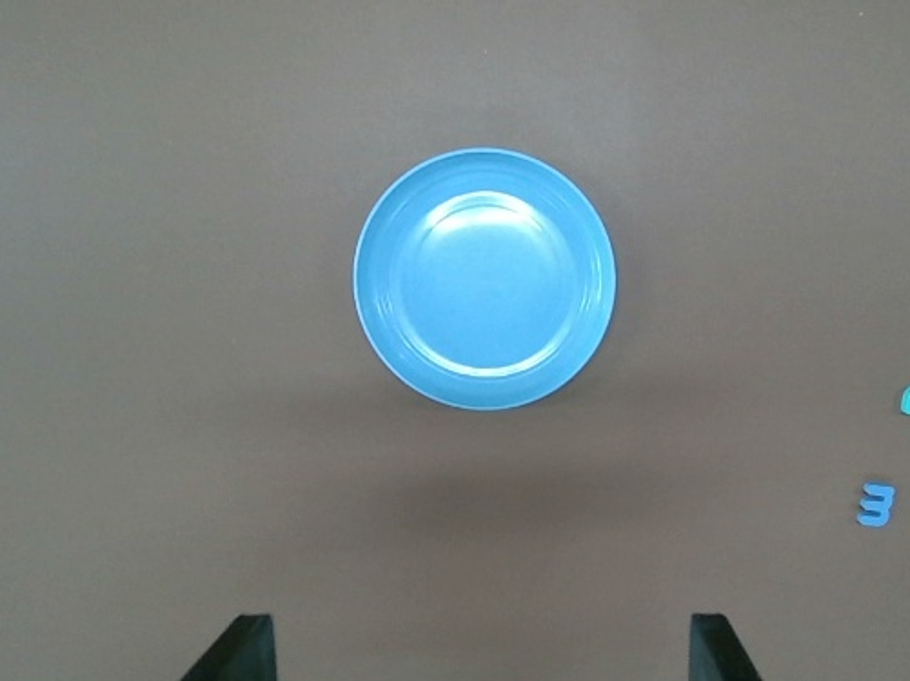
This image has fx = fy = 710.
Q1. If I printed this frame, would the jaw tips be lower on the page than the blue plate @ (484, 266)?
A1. yes

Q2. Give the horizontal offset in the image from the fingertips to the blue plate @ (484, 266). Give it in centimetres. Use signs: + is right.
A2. -2.5

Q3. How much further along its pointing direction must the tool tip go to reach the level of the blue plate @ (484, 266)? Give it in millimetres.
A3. 395

